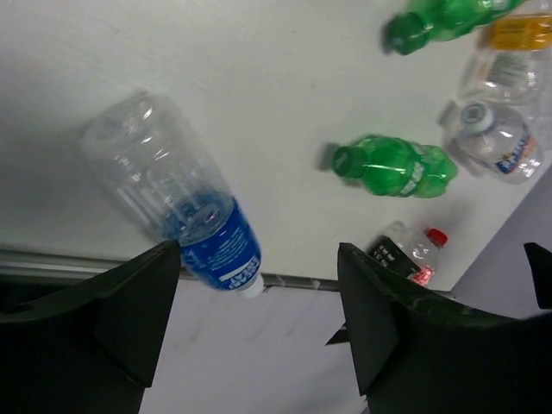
> From the gripper camera's point of view, where exactly is the black label? Please answer with x, y, z in inches using the axes x forward, y left, z up.
(18.2, -6.3, -2.3)
